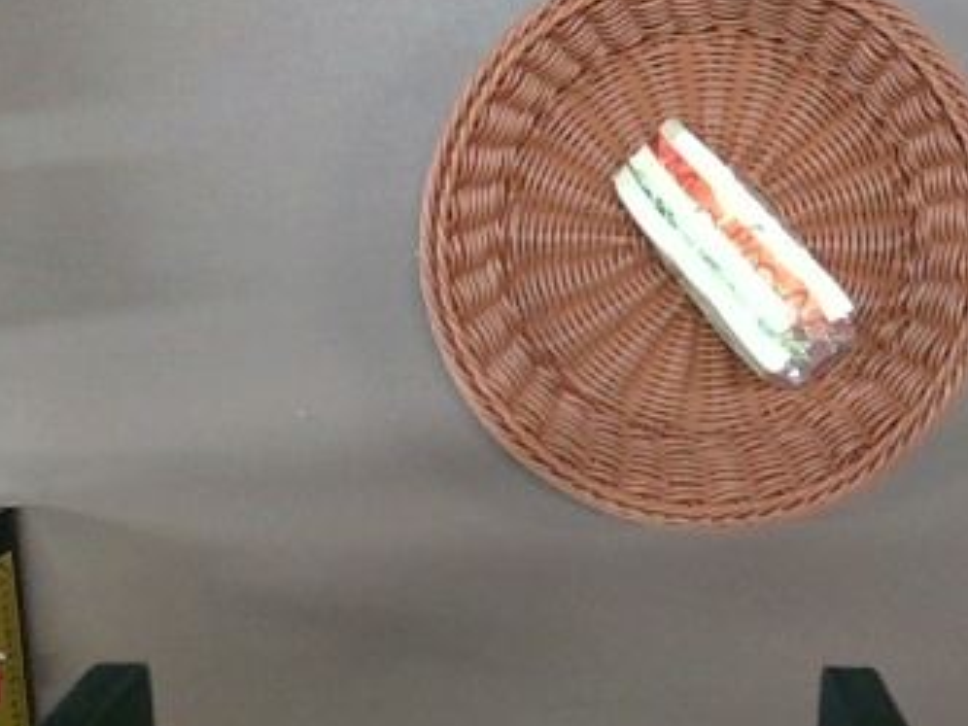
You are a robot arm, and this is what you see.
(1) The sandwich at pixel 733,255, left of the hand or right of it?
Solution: right
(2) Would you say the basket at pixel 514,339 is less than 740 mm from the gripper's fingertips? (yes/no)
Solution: yes
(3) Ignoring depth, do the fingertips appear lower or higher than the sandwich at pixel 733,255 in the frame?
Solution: lower
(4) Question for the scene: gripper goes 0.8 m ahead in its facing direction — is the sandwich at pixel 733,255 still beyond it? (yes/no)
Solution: no
